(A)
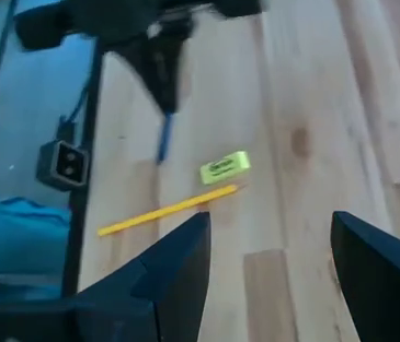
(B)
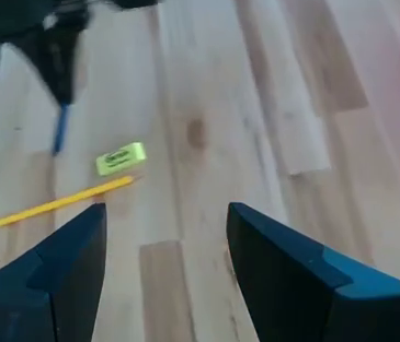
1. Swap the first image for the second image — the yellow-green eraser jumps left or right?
left
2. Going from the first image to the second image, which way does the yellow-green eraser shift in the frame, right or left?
left
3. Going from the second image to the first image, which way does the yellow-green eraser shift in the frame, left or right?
right
